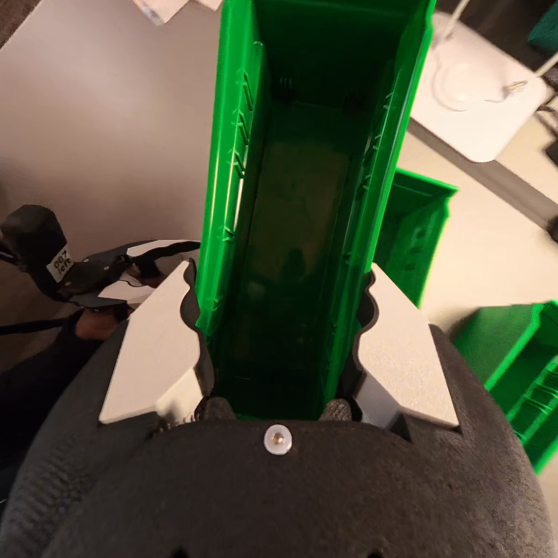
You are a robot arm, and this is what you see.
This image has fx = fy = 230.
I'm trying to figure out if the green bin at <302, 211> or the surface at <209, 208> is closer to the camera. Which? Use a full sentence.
Comparing the green bin at <302, 211> with the surface at <209, 208>, the nearer to the camera is the surface at <209, 208>.
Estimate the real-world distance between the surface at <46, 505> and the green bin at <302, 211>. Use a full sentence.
The surface at <46, 505> and the green bin at <302, 211> are 0.196 metres apart.
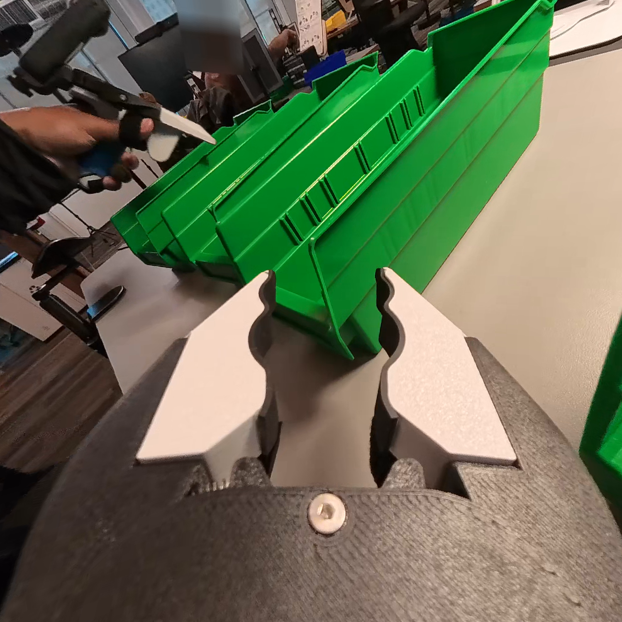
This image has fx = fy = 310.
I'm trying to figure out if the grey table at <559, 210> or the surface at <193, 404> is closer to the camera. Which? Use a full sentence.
Comparing the grey table at <559, 210> with the surface at <193, 404>, the nearer to the camera is the surface at <193, 404>.
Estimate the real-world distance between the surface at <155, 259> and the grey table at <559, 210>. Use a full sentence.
The surface at <155, 259> and the grey table at <559, 210> are 0.456 metres apart.
